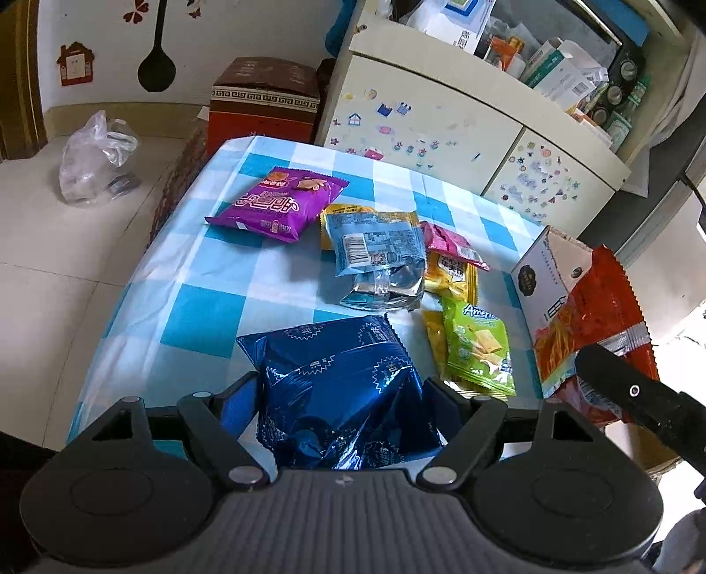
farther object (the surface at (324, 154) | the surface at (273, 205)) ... surface at (324, 154)
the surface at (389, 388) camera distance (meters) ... 0.127
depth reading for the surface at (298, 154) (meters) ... 0.396
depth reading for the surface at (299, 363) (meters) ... 0.133
